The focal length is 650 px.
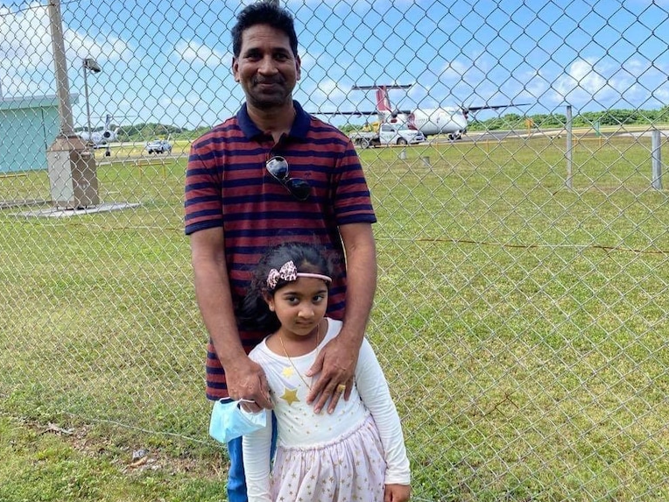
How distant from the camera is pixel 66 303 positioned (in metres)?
5.51

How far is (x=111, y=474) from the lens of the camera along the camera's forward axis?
117 inches

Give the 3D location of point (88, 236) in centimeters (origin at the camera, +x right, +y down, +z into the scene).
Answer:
(-320, -19, 838)

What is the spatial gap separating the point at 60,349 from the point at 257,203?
10.1 ft

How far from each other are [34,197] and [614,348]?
11.1 meters

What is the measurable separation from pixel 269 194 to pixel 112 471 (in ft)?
6.06

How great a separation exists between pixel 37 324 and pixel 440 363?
10.1 ft

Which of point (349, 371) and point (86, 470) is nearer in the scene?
point (349, 371)

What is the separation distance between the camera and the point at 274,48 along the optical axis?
1.83 meters

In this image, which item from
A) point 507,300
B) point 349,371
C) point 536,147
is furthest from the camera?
point 507,300

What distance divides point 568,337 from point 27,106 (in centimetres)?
444

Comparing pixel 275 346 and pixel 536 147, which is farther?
pixel 536 147

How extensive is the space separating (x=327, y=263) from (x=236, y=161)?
0.39m

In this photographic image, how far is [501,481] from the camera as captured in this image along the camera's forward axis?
8.96 feet

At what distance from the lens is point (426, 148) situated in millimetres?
2801

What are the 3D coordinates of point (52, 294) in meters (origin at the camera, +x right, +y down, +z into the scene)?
(-2.51, 0.39, 5.75)

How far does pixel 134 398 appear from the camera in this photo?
11.9 feet

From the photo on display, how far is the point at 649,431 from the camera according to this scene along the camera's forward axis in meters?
3.10

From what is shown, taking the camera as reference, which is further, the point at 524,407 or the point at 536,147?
the point at 524,407

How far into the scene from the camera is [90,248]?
7.71m

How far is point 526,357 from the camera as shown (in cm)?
406

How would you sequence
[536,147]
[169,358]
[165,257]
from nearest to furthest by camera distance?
[536,147] < [169,358] < [165,257]

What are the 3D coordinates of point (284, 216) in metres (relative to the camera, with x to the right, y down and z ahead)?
(-0.15, -0.10, 1.88)
